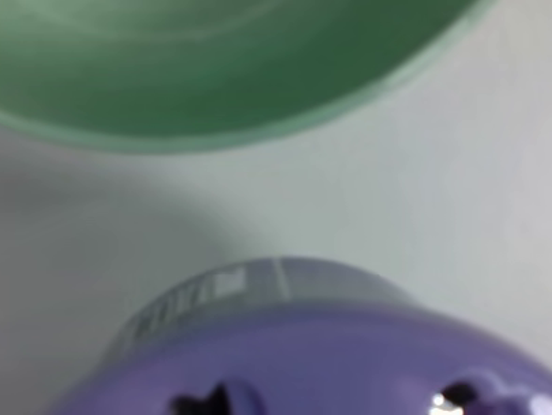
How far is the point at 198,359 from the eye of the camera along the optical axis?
0.070 meters

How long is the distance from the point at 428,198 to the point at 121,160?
0.187 feet

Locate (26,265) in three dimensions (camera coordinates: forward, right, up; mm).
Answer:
(143, -43, -10)

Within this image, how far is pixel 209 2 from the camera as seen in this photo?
0.463ft

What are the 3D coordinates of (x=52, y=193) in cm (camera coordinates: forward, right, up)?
(14.2, -3.8, 0.2)

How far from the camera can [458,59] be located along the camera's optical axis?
0.154 meters

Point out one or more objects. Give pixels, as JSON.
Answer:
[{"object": "container", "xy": [402, 97]}]

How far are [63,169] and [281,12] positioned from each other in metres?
0.045

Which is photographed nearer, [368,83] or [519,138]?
[368,83]

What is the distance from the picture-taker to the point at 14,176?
0.459 ft

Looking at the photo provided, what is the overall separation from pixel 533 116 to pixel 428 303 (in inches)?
1.59

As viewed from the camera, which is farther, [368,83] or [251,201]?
[251,201]

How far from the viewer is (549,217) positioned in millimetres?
161

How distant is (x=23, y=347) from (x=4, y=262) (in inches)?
0.60

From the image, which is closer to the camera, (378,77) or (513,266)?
(378,77)

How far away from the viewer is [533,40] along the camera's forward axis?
15.6 centimetres

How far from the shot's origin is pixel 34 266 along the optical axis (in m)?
0.143

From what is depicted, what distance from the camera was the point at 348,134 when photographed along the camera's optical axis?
0.496 ft
